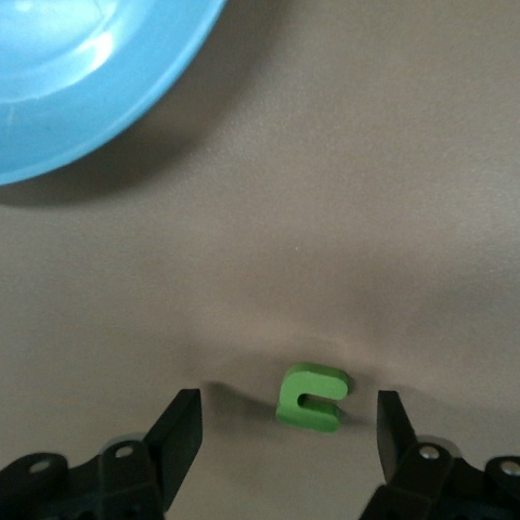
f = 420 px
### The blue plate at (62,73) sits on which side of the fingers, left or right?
Left, as far as I can tell.

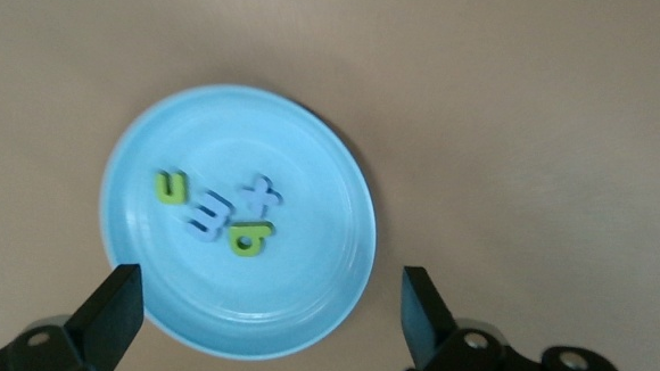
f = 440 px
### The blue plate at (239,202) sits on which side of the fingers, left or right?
Left, as far as I can tell.

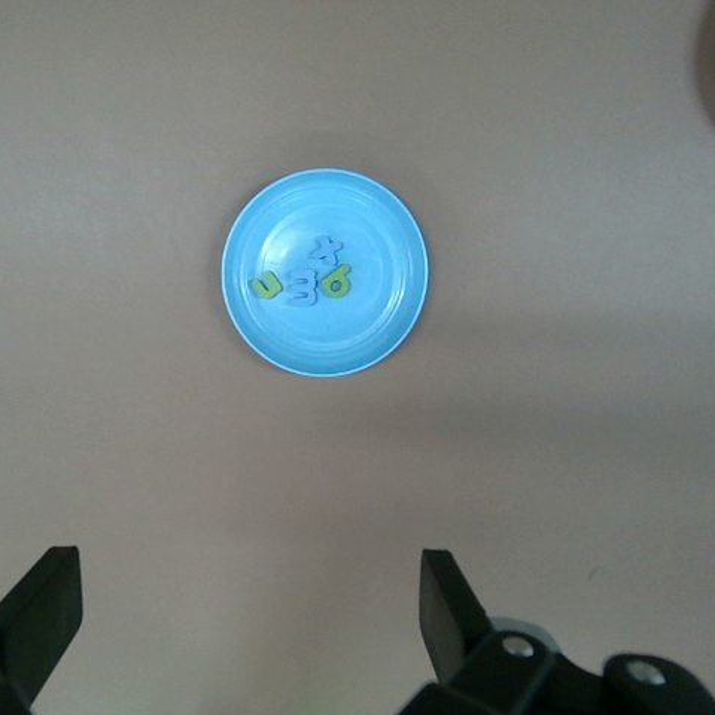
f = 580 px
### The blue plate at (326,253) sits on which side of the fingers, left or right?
Right, as far as I can tell.

